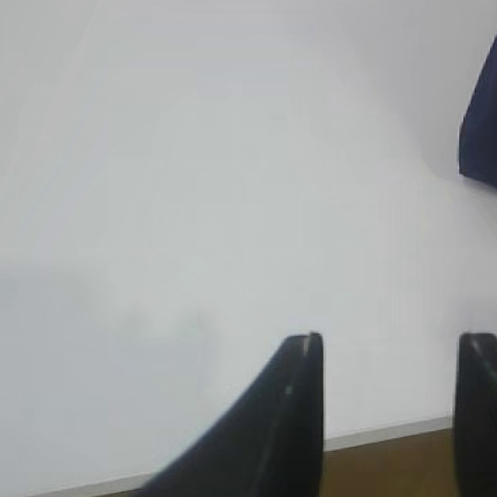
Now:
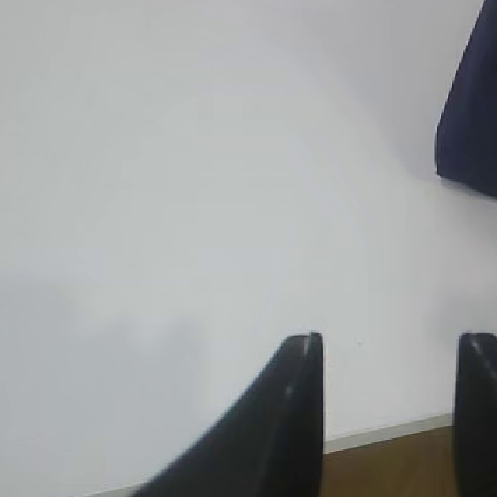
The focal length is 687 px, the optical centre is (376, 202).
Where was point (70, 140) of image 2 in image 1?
[96, 131]
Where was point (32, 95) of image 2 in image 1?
[60, 86]
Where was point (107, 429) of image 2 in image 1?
[124, 416]
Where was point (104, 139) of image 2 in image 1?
[129, 130]
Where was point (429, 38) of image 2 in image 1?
[453, 37]
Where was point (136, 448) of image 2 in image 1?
[152, 437]
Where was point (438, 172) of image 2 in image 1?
[461, 171]
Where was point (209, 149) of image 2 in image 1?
[232, 142]
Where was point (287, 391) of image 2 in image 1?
on the gripper
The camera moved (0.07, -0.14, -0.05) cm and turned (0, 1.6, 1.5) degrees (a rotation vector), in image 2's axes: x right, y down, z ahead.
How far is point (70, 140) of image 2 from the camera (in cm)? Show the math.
Match in image 1: (96, 131)
Lens distortion: small
With the camera's turn undone = (96, 131) rotated by (0, -1.6, -1.5) degrees = (72, 138)
Shift in x = 72 - 70 = 2 px, too small to triangulate
Depth by eye ≈ 43.5 cm
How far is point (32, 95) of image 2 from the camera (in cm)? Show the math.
Match in image 1: (60, 86)
Lens distortion: small
With the camera's turn undone = (60, 86) rotated by (0, -1.6, -1.5) degrees = (33, 93)
Shift in y = 93 - 95 = -2 px, too small to triangulate
Depth by eye ≈ 46.1 cm
